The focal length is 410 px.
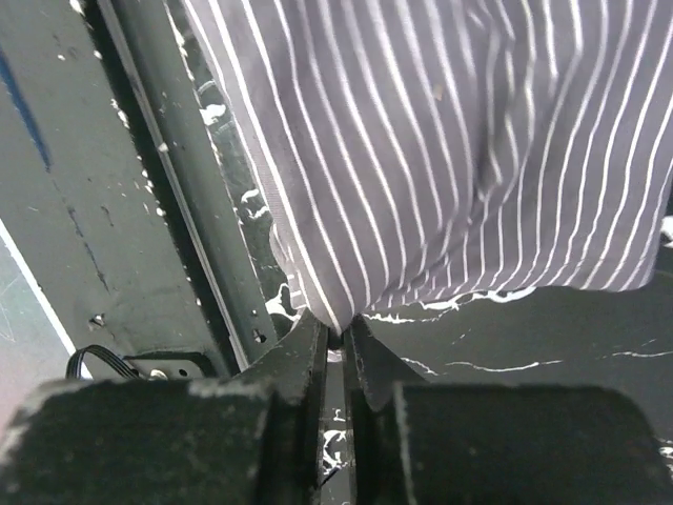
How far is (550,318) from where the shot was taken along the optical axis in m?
0.189

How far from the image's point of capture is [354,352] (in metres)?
0.095

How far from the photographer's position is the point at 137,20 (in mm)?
187

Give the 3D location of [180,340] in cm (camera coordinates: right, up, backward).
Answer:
(-10.1, -5.2, -25.8)

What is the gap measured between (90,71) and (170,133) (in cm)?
4.4

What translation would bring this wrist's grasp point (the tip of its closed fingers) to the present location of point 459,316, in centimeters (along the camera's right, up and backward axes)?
(6.0, -1.0, -5.2)

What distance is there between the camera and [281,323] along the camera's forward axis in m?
0.234

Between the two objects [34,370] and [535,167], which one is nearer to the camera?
[535,167]

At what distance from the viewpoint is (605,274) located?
15.6cm

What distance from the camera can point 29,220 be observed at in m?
0.245

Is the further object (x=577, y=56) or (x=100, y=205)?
(x=100, y=205)

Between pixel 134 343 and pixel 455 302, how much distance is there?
206 mm

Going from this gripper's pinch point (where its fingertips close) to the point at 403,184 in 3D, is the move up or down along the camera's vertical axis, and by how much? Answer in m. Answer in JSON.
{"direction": "up", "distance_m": 0.040}

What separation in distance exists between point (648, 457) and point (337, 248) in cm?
9.3

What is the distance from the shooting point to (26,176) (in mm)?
231

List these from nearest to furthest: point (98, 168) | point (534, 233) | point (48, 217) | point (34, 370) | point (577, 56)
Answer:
point (577, 56)
point (534, 233)
point (98, 168)
point (48, 217)
point (34, 370)

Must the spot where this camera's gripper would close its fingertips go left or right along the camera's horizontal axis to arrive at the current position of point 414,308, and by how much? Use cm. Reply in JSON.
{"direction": "right", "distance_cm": 3.9}

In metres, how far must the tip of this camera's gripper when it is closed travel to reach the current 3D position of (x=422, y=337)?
0.080

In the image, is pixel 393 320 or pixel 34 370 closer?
pixel 393 320

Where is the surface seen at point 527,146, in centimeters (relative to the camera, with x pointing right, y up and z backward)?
(6.0, 3.5, -13.1)

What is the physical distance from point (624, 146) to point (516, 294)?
0.077 m

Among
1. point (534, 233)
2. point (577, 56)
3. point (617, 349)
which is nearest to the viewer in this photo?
point (577, 56)

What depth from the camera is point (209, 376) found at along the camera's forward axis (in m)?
0.262

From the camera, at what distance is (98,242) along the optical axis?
0.240 meters

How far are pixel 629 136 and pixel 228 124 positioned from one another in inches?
6.23

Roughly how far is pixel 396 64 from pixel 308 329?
7.5 cm

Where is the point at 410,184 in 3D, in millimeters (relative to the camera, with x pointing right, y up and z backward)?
(20, 20, -116)
